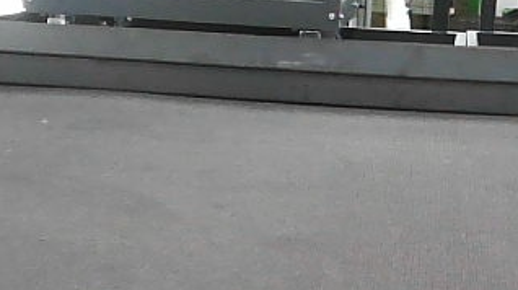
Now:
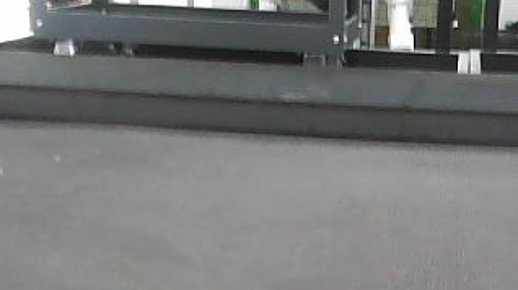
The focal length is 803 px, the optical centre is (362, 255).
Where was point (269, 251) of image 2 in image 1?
[261, 210]
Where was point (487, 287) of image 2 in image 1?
[485, 245]
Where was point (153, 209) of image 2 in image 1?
[143, 169]
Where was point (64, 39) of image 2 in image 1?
[56, 15]
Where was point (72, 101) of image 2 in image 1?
[62, 67]
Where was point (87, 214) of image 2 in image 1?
[74, 173]
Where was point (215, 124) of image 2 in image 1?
[208, 92]
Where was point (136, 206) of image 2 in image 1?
[125, 166]
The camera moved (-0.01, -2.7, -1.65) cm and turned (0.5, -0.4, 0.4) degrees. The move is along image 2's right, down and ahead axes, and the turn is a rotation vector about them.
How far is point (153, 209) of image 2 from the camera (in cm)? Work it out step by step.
In image 1: (143, 169)
Lens distortion: small
With the camera's turn undone = (143, 169) rotated by (-0.5, 0.4, -0.4) degrees = (149, 178)
Disparity in y = 178 - 209 = -31 px
Pixels from centre = 178 - 255 = -77 px
Depth = (focal length × move down - pixels from centre × move ahead) / disparity = (803 × (-2.7) - (-77) × (-1.65)) / (-31) = (-2168.1 - 127.05) / (-31) = -2295.15 / (-31) = 74.0 cm
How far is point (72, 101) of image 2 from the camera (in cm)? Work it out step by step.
In image 1: (62, 67)
Lens distortion: small
With the camera's turn undone = (62, 67) rotated by (-0.5, 0.4, -0.4) degrees = (68, 77)
Disparity in y = 77 - 101 = -24 px
Pixels from centre = 77 - 255 = -178 px
Depth = (focal length × move down - pixels from centre × move ahead) / disparity = (803 × (-2.7) - (-178) × (-1.65)) / (-24) = (-2168.1 - 293.7) / (-24) = -2461.8 / (-24) = 102.6 cm
